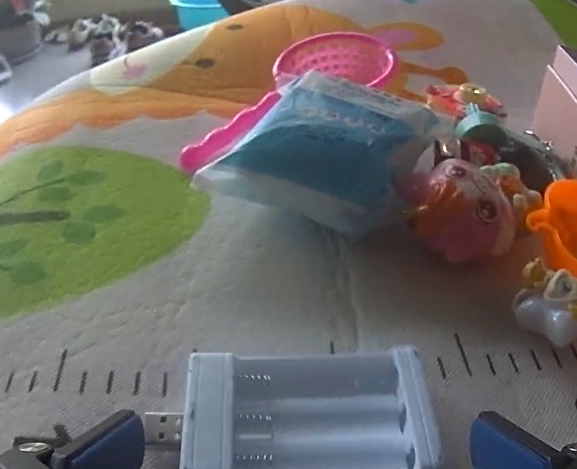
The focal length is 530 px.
Input: What's farther from the viewpoint: the surface at (358, 367) or the surface at (569, 16)?
Output: surface at (569, 16)
Input: Say the depth of the surface at (93, 111). Report lengths in mm. Digits only.
Output: 323
Input: From where the camera stands, is the surface at (205, 427) or the surface at (318, 139) closer?
Output: surface at (205, 427)
Input: Figure out whether the surface at (119, 5) or the surface at (118, 206) is nearer the camera.
Output: surface at (118, 206)
